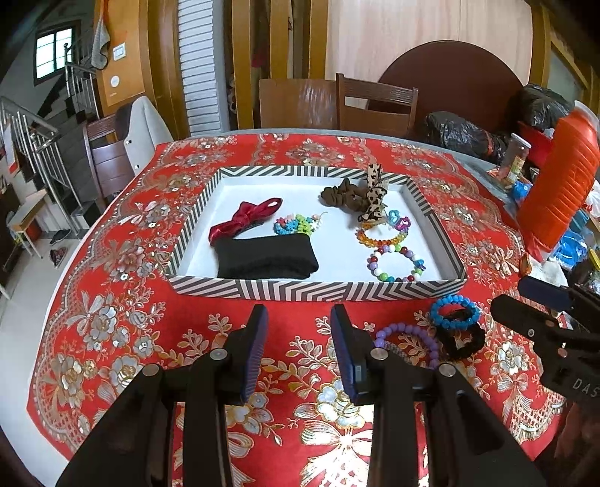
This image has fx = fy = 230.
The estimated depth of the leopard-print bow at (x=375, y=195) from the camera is 0.276m.
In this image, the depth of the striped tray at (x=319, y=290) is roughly 0.214m.
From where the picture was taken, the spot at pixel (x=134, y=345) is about 0.184m away.
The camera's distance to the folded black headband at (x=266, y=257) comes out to 0.233m.
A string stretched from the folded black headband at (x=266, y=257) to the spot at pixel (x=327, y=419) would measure 0.165m.
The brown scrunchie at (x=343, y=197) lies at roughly 0.328m from the camera.
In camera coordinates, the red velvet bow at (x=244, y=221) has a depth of 0.281m.
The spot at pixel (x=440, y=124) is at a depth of 0.691m.
